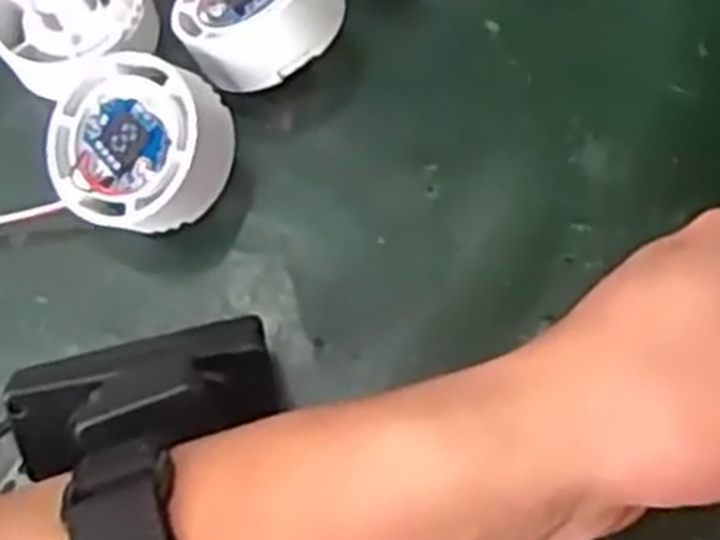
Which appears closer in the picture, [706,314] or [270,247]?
[706,314]

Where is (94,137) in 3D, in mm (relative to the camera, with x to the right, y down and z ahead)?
(-84, -43, 345)

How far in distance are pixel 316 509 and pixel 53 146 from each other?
0.161 meters

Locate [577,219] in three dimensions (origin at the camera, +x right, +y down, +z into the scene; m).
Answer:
(0.070, -0.016, 0.346)

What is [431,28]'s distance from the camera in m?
0.387

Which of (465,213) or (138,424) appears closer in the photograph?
(138,424)

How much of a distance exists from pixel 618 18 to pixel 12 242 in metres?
0.224

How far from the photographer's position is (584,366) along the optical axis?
0.249 meters

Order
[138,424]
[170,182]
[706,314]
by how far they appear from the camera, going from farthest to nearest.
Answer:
1. [170,182]
2. [138,424]
3. [706,314]

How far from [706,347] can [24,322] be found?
0.695 feet

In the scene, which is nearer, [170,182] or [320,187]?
[170,182]

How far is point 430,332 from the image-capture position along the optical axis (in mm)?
340

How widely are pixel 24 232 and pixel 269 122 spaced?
0.089m

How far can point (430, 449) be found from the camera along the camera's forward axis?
0.243 meters

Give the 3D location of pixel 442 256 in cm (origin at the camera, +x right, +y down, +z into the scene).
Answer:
(2.7, -0.5, 34.9)

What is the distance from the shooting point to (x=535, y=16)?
1.262ft

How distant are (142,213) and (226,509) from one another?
11.5 centimetres

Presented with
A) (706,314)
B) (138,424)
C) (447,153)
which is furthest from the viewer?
(447,153)

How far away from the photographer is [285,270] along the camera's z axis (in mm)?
353

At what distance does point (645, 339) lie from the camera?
0.817 ft

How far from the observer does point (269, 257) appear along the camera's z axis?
35.6 cm

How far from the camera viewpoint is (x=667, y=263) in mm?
261

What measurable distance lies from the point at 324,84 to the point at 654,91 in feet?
0.376
